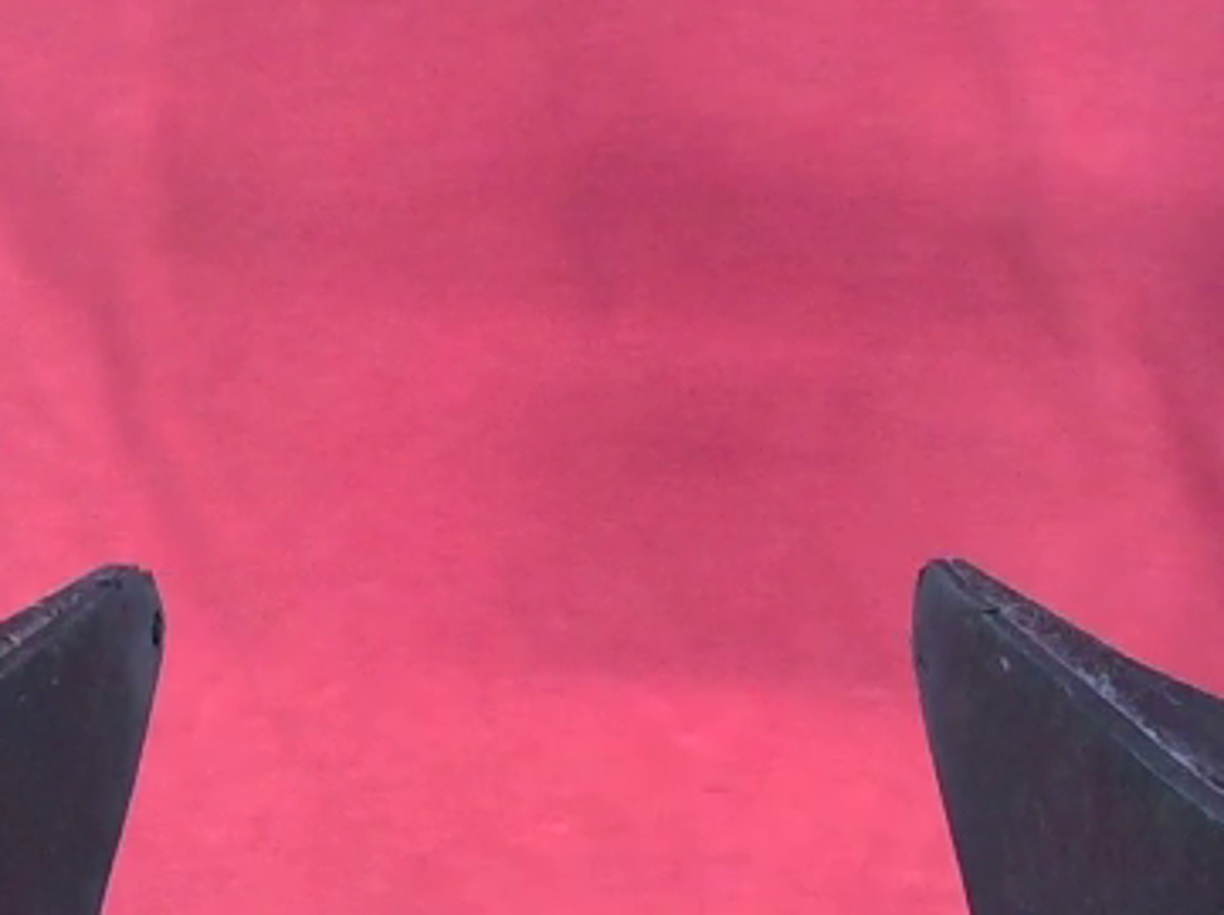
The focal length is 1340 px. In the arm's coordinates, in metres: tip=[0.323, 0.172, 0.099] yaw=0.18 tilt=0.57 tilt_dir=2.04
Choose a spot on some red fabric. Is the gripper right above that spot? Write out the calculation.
Red fabric: at (523, 144)
Where the gripper would land: (632, 379)
Offset right in the picture ≈ -0.018 m
Offset up in the picture ≈ 0.039 m
Picture right, in the arm's axes = (cos(yaw), sin(yaw)) = (cos(0.18), sin(0.18)) = (0.984, 0.179)
Picture up, in the arm's axes = (-sin(yaw), cos(yaw)) = (-0.179, 0.984)
Move = offset right × picture right + offset up × picture up = -0.018 × (0.984, 0.179) + 0.039 × (-0.179, 0.984) = (-0.025, 0.035) m
Goal = tip + move = (0.323, 0.172) + (-0.025, 0.035) = (0.298, 0.207) m
Length of the move = √((-0.025)² + 0.035²) = 0.043 m
Lined up (within 0.02 m)? 0.043 ≥ 0.02, so no
